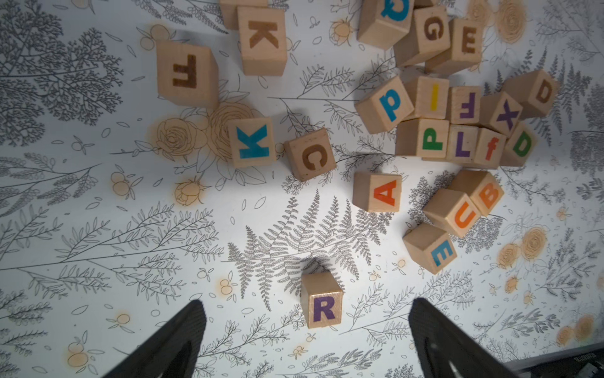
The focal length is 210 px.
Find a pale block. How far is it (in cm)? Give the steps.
Pixel: (261, 21)
Opposite edges: (240, 42), (285, 39)
Size in pixels = sqrt((285 - 240)**2 + (42 - 39)**2) = 45 px
Physical size ~ 2.9 cm
Depth = focal length * physical size / size in pixels = 210 * 2.9 / 45 = 13.5 cm
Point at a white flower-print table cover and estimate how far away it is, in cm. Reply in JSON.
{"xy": [137, 227], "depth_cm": 16.2}
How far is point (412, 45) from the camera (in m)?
0.170
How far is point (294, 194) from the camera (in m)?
0.186
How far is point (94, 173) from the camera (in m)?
0.151
